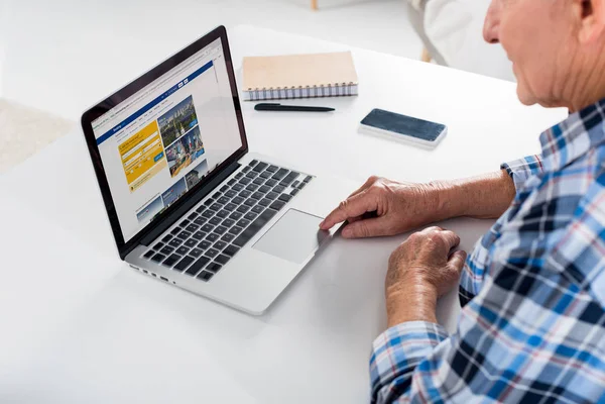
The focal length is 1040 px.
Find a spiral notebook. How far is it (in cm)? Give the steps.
Position in the image: (299, 76)
Opposite edges: (244, 79), (356, 74)
Size in pixels = √((356 − 244)² + (79 − 74)²) = 112 px
Actual size ≈ 20.0 cm
Depth = focal length × actual size / size in pixels = 1040 × 20.0 / 112 = 185.7 cm
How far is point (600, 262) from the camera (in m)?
1.077
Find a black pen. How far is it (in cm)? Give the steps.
Position in the image: (289, 108)
Opposite edges: (254, 106), (333, 110)
Size in pixels = √((333 − 254)² + (110 − 106)²) = 79 px
Actual size ≈ 13.7 cm
Depth = focal length × actual size / size in pixels = 1040 × 13.7 / 79 = 180.4 cm
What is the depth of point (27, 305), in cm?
138.9
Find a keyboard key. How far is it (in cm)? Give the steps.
Position in the image: (254, 227)
Opposite edges: (235, 244), (273, 210)
Size in pixels = √((273 − 235)² + (244 − 210)²) = 51 px
Actual size ≈ 7.4 cm
Depth = focal length × actual size / size in pixels = 1040 × 7.4 / 51 = 150.9 cm
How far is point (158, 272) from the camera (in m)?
1.416
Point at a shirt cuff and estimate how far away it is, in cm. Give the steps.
Position in the image: (522, 169)
Opposite edges: (509, 175), (540, 162)
Size in pixels = √((540 − 509)² + (175 − 162)²) = 34 px
Actual size ≈ 5.1 cm
Depth = focal length × actual size / size in pixels = 1040 × 5.1 / 34 = 156.0 cm
